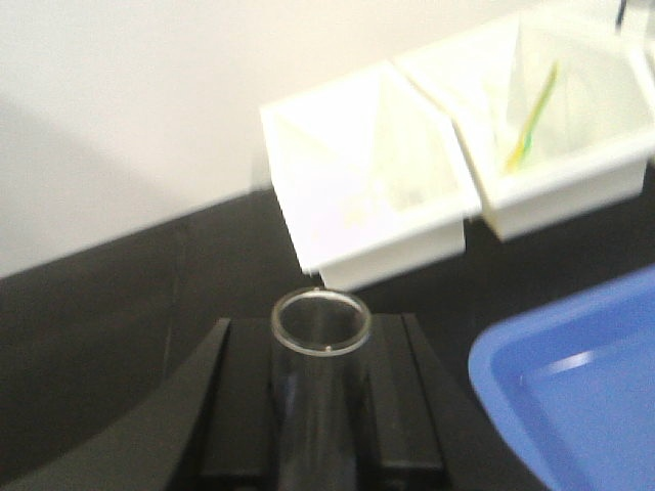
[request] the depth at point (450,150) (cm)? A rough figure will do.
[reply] Approximately 40 cm
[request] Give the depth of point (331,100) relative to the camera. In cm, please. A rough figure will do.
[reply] Approximately 56 cm
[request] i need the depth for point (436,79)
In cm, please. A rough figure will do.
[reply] Approximately 55 cm
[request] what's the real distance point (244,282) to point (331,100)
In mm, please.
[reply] Approximately 224 mm
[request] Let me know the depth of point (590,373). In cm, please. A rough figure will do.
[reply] Approximately 31 cm
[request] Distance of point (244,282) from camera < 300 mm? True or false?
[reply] False
